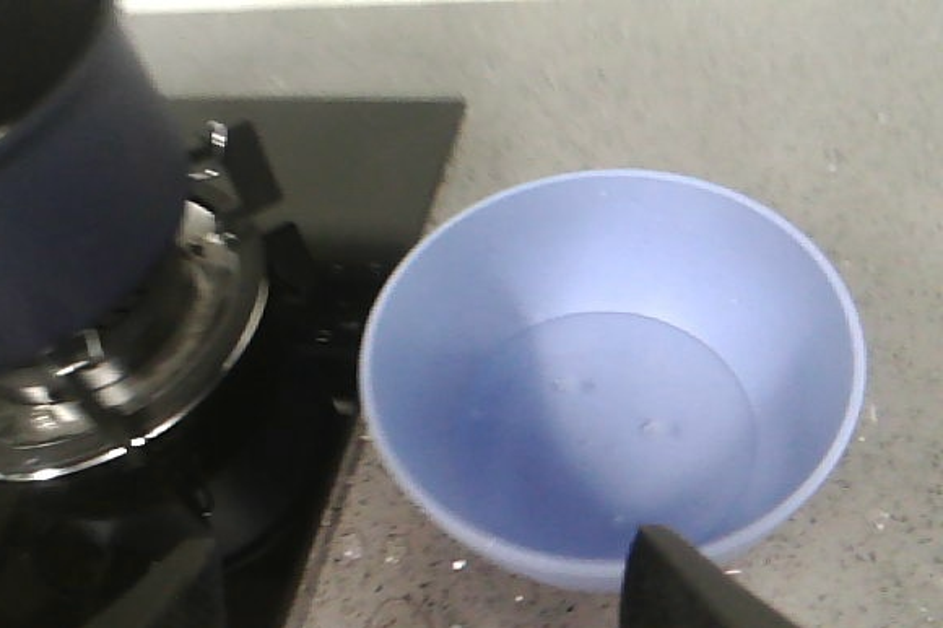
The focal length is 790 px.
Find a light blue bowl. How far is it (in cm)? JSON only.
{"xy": [612, 350], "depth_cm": 31.2}
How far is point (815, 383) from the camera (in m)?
0.235
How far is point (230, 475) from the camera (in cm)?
32.2
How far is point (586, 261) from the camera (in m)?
0.308
